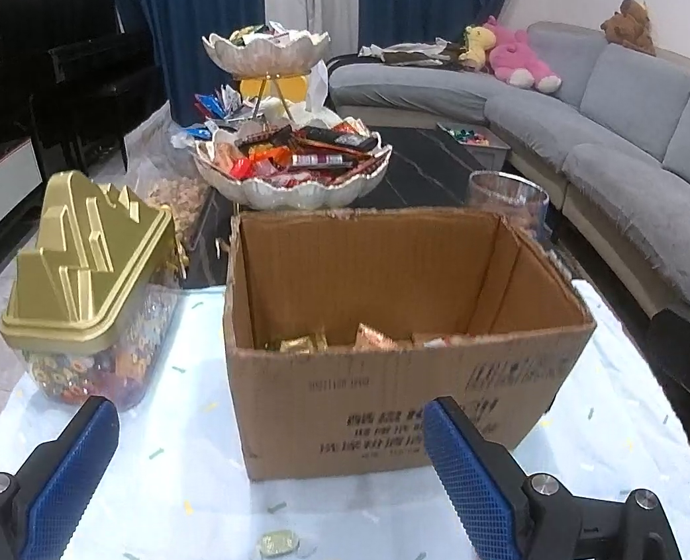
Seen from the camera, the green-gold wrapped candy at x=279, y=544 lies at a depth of 9.4in.
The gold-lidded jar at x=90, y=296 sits 10.6in from the camera.
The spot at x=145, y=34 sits 78.8in from the camera.
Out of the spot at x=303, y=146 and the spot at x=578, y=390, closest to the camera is the spot at x=578, y=390.
